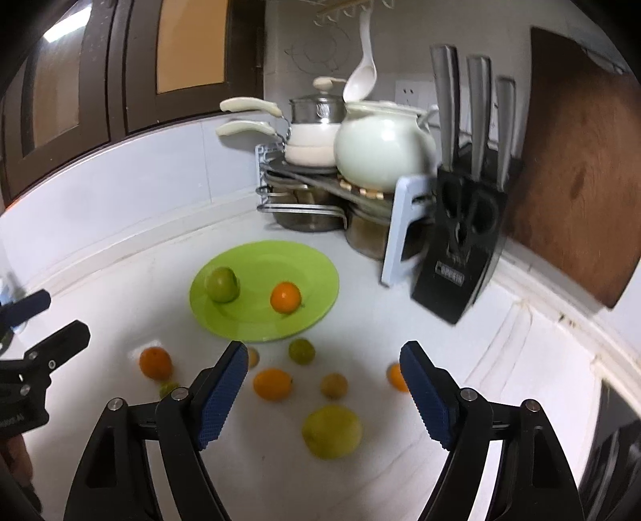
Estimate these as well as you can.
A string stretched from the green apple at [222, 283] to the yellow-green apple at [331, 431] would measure 23 centimeters.
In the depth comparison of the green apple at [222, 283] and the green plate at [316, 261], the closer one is the green apple.
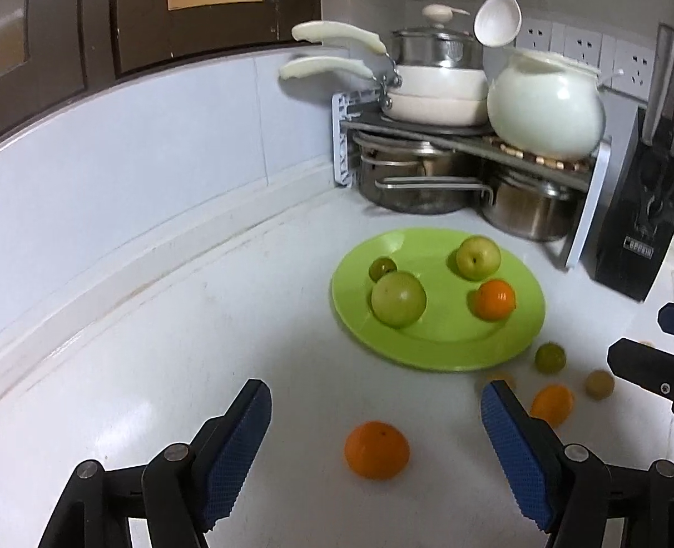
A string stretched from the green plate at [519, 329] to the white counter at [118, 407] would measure 39 centimeters.
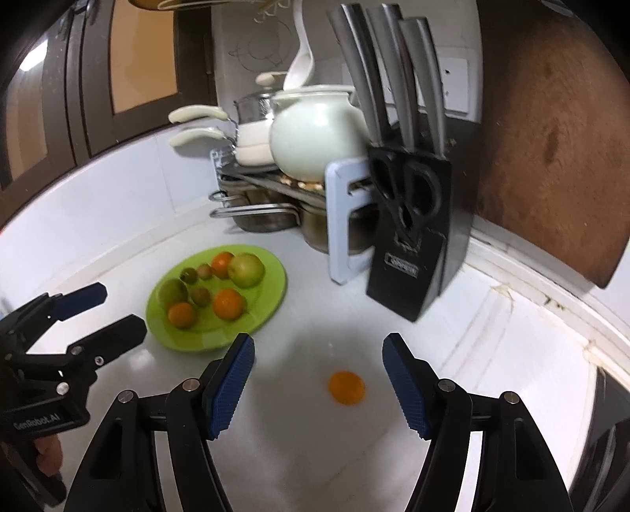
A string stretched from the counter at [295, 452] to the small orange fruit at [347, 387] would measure 8 centimeters.
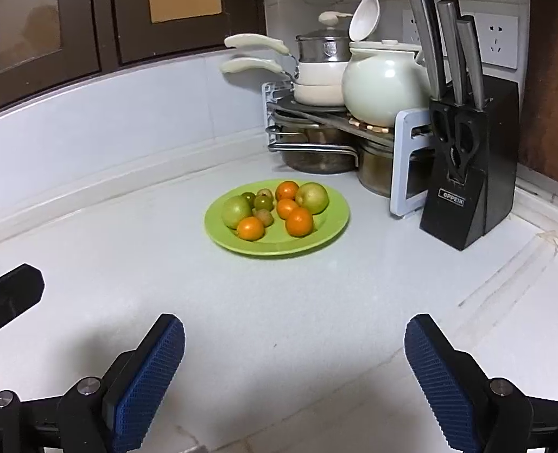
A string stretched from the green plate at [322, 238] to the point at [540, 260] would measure 33 centimeters.
